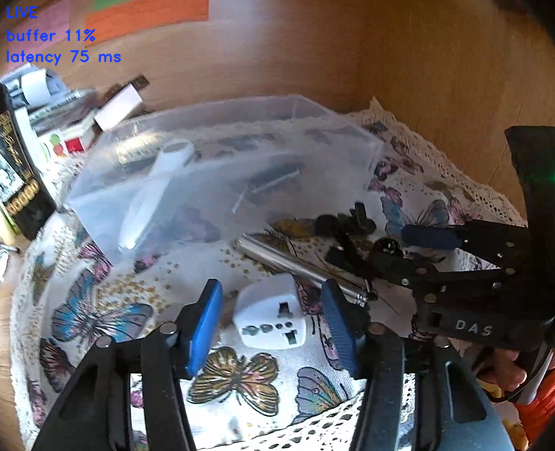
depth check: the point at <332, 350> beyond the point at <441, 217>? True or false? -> false
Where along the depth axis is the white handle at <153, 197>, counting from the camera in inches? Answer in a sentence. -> Looking through the camera, the white handle at <153, 197> is about 5.1 inches away.
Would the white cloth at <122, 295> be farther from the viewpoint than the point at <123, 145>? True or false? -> false
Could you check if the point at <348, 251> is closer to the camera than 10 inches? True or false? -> true
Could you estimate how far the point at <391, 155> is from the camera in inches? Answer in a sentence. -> The distance between the lens and the point at <391, 155> is 12.6 inches.
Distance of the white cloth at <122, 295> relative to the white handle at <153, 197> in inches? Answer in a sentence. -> The distance of the white handle at <153, 197> from the white cloth at <122, 295> is about 3.1 inches.
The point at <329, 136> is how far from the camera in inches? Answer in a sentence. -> In this image, the depth of the point at <329, 136> is roughly 9.6 inches.
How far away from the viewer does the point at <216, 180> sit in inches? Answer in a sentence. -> The point at <216, 180> lies at roughly 5.6 inches from the camera.
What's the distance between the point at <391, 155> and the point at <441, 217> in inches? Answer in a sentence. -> The distance of the point at <391, 155> from the point at <441, 217> is about 6.3 inches.
